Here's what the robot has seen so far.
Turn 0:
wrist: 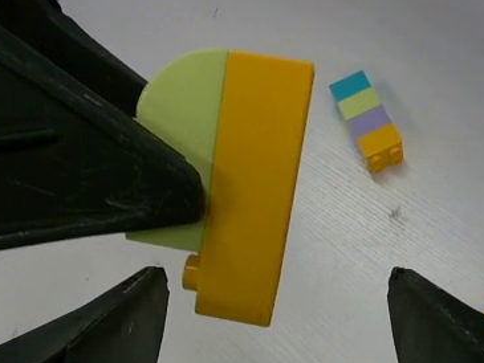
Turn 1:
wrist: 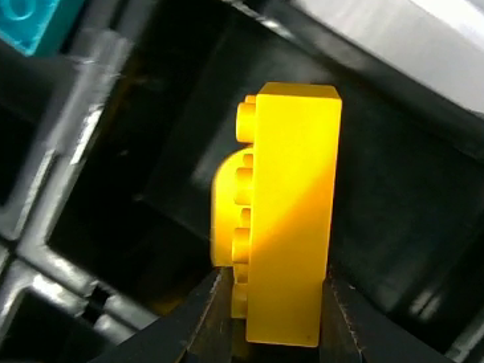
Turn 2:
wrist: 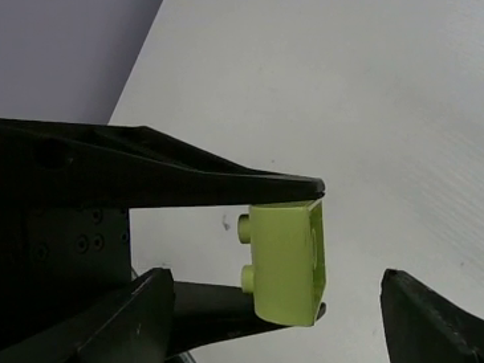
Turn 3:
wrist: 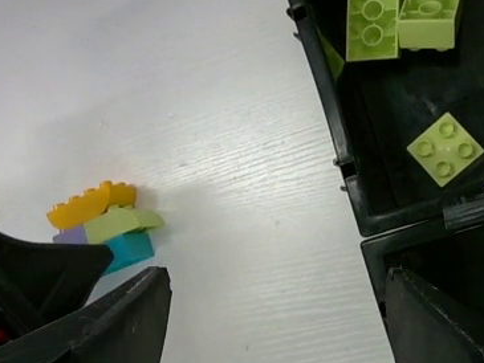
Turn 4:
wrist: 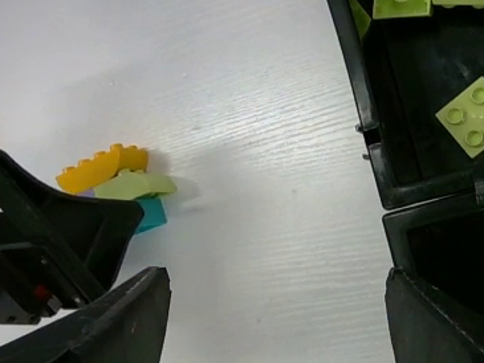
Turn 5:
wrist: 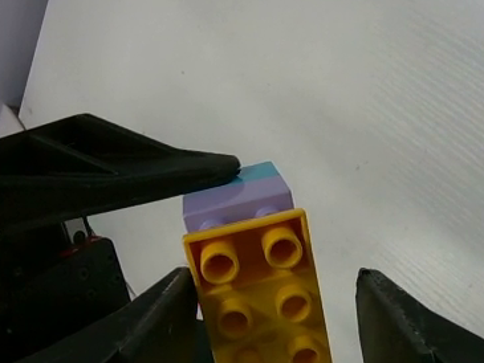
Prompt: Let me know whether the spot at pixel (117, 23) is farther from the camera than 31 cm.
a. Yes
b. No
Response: a.

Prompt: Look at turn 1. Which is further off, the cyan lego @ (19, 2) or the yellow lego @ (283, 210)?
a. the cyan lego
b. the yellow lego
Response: a.

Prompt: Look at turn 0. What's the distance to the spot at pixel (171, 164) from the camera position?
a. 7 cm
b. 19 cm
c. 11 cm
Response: c.

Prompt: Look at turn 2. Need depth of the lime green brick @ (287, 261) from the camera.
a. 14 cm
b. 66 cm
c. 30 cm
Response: a.

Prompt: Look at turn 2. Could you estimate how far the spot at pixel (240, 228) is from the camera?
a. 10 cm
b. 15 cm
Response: b.

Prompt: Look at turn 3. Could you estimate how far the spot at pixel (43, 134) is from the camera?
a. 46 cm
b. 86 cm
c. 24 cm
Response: a.

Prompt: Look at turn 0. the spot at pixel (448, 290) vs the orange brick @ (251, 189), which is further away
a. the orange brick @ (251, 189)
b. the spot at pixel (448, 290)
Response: b.

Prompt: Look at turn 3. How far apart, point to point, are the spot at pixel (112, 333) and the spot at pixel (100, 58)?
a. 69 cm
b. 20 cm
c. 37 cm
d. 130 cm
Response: c.

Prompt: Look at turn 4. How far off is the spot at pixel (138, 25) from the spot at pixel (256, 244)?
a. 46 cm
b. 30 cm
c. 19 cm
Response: c.

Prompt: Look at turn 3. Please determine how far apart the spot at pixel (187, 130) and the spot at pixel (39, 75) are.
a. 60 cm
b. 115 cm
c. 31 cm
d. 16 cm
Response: d.

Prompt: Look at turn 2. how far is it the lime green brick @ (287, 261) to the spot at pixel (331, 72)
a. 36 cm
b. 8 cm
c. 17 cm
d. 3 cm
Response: a.

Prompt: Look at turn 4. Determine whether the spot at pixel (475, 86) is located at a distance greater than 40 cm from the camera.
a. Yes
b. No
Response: b.

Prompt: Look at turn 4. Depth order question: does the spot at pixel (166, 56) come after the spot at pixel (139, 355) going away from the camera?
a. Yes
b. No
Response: a.

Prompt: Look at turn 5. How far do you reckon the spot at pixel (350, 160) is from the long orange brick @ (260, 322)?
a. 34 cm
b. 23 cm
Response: b.

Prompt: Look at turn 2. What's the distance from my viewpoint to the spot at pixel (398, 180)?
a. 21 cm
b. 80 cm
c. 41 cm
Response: c.

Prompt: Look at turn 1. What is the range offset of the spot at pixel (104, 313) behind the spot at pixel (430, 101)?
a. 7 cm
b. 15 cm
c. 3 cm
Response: c.

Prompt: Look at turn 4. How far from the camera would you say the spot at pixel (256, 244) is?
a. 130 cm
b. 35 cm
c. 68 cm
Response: b.

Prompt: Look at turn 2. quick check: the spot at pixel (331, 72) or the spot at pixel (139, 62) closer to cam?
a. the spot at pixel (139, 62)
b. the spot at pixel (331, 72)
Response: b.

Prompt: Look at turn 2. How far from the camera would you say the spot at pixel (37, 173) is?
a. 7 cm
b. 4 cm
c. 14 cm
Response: c.

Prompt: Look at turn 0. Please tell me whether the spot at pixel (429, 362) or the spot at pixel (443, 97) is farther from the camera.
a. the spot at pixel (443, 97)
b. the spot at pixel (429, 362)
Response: a.

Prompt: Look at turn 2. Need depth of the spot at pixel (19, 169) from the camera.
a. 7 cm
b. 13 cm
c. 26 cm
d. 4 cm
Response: b.

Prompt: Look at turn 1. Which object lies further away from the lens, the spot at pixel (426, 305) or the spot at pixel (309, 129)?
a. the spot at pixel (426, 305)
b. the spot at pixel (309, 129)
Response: a.

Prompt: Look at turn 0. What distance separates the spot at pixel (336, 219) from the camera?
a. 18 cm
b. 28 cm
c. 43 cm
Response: c.

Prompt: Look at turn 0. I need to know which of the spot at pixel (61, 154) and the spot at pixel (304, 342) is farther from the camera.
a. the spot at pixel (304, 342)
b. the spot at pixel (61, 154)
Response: a.

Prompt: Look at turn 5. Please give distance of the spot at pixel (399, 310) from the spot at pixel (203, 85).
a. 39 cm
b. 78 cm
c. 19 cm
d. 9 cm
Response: a.

